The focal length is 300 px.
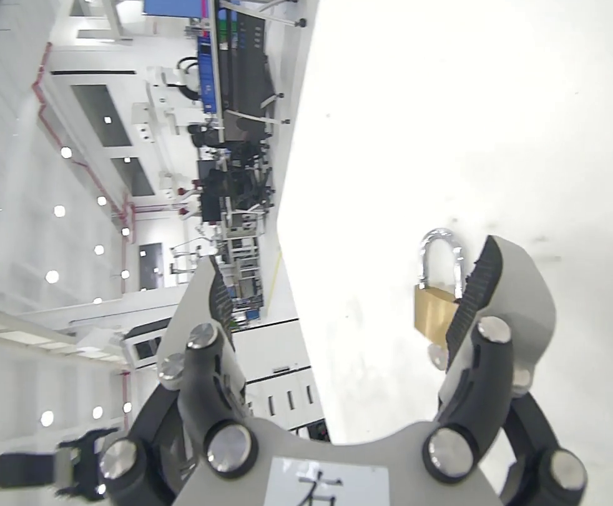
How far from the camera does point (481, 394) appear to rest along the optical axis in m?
0.064

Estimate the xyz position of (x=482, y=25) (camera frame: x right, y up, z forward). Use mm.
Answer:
(84, 109, 130)

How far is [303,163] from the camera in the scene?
0.434 metres

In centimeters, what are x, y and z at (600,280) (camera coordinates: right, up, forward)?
(11.3, -1.1, 10.3)

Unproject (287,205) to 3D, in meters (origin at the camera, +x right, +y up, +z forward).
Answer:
(-0.031, 0.090, 0.565)

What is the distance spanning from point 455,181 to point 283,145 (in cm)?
350.2

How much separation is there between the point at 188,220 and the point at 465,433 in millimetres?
6271

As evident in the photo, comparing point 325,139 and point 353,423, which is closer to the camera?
point 325,139

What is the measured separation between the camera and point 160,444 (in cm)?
7.2

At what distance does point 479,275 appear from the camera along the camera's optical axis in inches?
3.57

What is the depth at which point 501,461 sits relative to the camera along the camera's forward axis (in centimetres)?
16.9

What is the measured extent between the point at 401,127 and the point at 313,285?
0.321 meters

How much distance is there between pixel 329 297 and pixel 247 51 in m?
2.914

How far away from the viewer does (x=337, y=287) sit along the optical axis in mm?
382

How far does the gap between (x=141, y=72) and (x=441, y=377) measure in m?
5.725

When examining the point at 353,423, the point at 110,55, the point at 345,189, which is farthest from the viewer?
the point at 110,55

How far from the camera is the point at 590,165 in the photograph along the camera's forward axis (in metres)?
0.099

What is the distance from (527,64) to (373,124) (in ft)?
0.428

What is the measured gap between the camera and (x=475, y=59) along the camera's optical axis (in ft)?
0.452

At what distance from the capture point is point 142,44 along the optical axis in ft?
14.381

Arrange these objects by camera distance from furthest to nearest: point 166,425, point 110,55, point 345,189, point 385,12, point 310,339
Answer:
point 110,55
point 310,339
point 345,189
point 385,12
point 166,425

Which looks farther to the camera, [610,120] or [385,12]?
[385,12]

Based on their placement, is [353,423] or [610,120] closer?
[610,120]
